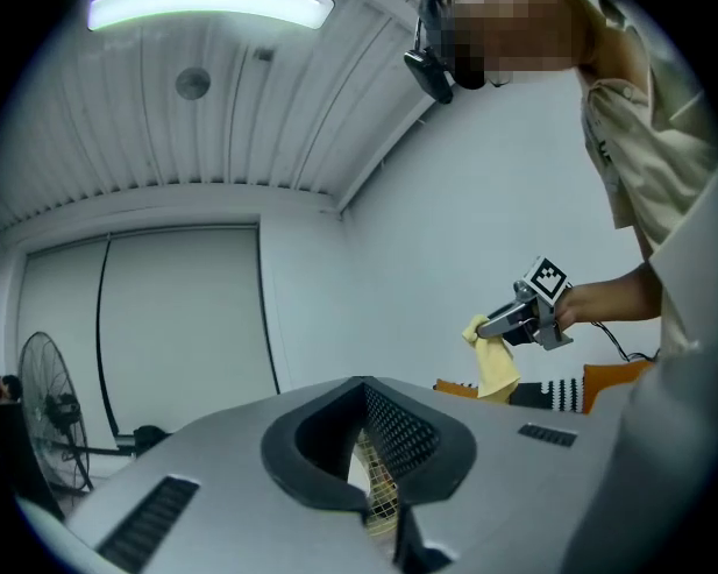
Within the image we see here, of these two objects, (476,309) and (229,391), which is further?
(229,391)

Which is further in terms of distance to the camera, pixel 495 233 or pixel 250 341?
pixel 250 341

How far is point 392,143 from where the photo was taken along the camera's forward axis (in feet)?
4.577

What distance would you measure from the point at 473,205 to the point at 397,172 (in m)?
0.833

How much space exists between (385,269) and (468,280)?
0.805 metres

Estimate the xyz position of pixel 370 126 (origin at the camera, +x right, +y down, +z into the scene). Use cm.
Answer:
(10.8, -153.8, 132.9)

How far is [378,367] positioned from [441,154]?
213.3 cm

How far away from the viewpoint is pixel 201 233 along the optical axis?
1411 mm

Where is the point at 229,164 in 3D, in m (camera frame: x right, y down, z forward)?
(-1.334, -1.264, 1.353)

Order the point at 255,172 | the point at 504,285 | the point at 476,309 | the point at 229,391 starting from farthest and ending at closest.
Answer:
1. the point at 255,172
2. the point at 229,391
3. the point at 476,309
4. the point at 504,285

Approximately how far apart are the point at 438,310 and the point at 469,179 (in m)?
1.005

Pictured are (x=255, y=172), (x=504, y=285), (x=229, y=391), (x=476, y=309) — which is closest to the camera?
(x=504, y=285)

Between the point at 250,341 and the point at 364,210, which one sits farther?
the point at 364,210

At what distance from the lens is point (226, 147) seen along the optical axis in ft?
3.767

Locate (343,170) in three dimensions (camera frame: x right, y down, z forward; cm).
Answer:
(-18.0, -137.2, 184.1)

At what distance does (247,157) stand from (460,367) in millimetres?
2717

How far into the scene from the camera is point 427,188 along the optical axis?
4.196ft

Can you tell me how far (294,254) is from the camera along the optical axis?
1.708 m

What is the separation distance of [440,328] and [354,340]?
880 millimetres

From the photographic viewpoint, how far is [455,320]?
47.02 inches

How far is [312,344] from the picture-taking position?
5.149 ft

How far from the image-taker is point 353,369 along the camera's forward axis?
169.6 centimetres

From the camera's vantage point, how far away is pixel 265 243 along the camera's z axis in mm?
1580
